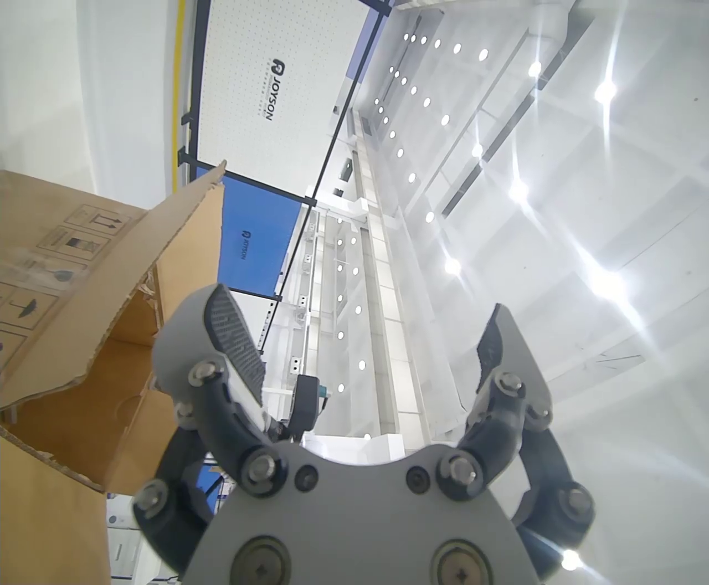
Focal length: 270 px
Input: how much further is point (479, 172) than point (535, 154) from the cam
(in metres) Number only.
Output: 0.99
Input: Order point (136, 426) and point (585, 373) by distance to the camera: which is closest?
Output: point (136, 426)
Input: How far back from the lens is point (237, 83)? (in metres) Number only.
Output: 1.84
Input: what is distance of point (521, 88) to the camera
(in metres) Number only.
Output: 4.27
